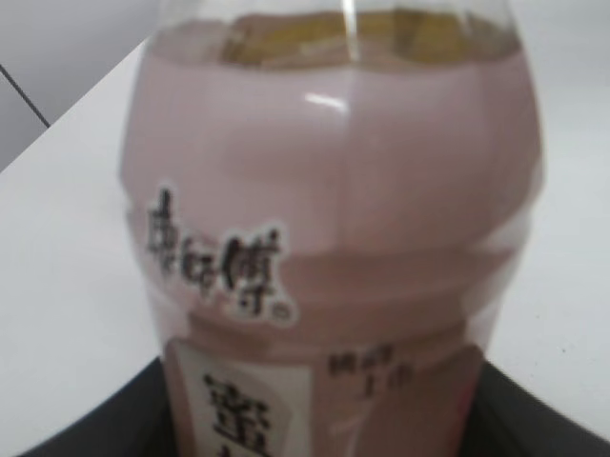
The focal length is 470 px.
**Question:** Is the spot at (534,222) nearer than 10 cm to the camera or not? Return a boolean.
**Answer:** false

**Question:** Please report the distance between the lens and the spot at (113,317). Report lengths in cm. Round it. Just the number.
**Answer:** 26

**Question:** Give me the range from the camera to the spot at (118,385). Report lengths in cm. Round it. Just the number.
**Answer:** 23

